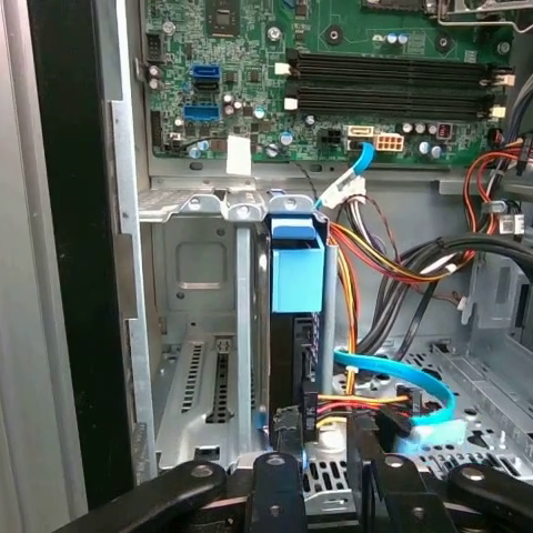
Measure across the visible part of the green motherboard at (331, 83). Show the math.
Physical size ≈ 23.4 cm
Opposite edges: (148, 83), (510, 83)
Size in the image = 510 − 148 = 362 px
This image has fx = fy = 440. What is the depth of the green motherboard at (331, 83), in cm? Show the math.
Depth = focal length × physical size ÷ size in the image = 440 × 23.4 ÷ 362 = 28.4 cm
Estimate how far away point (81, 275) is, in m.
0.15
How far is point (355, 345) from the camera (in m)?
0.28
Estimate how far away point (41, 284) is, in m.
0.32
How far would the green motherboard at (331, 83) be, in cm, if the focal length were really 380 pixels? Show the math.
Depth = focal length × physical size ÷ size in the image = 380 × 23.4 ÷ 362 = 24.6 cm
